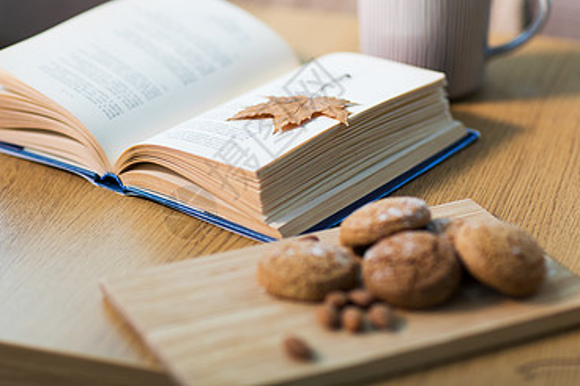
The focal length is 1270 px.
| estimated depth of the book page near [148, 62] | 74.9 centimetres |
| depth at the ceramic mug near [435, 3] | 75.4 centimetres |
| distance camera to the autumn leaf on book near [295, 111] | 67.4 centimetres |
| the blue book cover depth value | 66.0 centimetres |
